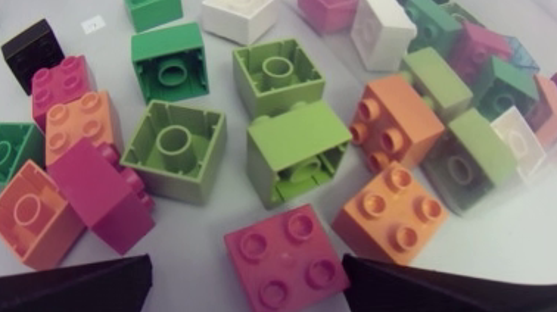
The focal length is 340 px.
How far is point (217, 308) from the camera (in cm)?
11.3
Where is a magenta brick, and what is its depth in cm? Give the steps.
Location: (286, 262)
Endpoints: (239, 282), (332, 245)
Span in the image = sqrt((332 - 239)^2 + (282 - 245)^2) = 100 px
Real span ≈ 3.2 cm
Depth = focal length * real span / span in the image = 340 * 3.2 / 100 = 10.9 cm
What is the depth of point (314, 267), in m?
0.10
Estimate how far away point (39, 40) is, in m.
0.14
